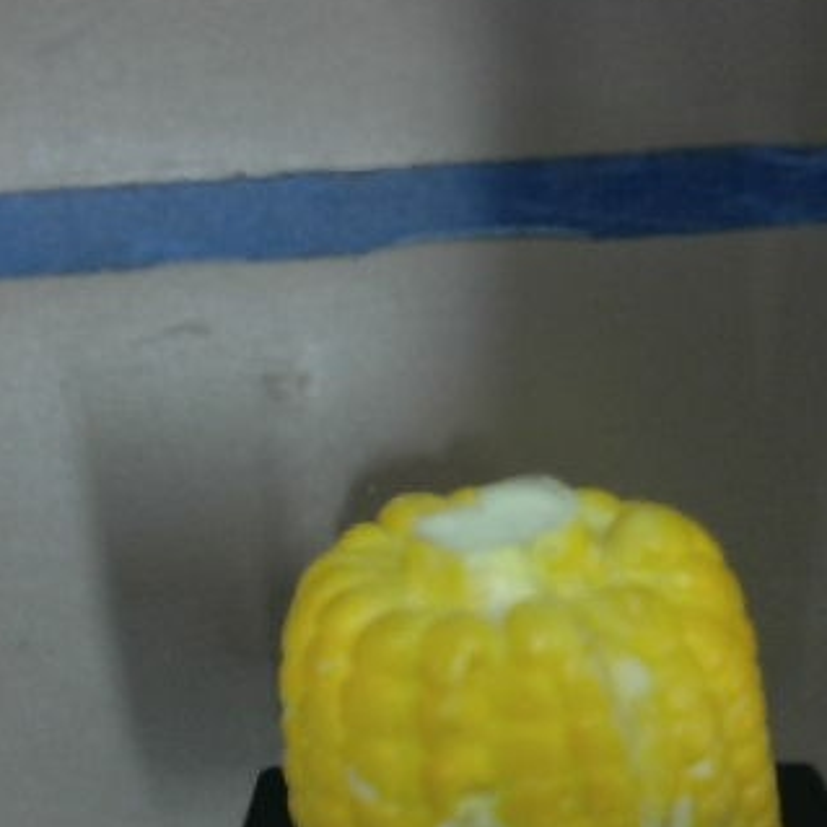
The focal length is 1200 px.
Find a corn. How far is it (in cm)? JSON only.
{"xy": [532, 797], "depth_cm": 11.0}
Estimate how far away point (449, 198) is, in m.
0.140
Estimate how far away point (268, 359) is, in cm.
14.3
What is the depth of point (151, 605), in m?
0.151
